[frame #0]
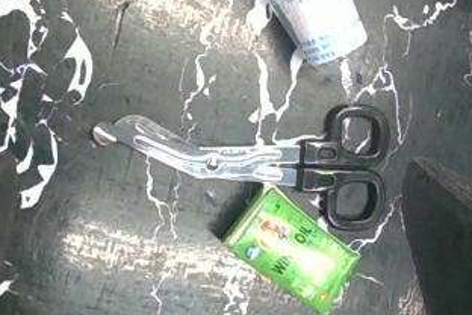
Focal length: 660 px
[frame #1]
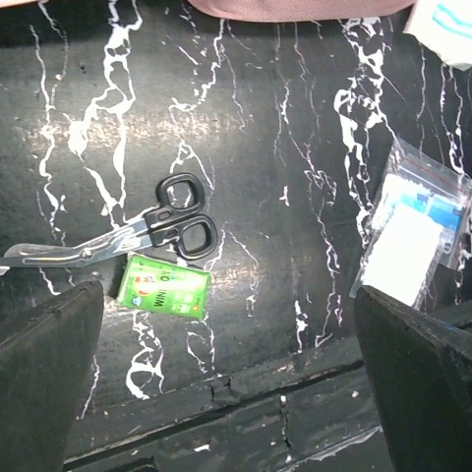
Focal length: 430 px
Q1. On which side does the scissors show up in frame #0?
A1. Right.

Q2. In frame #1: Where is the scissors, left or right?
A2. Left.

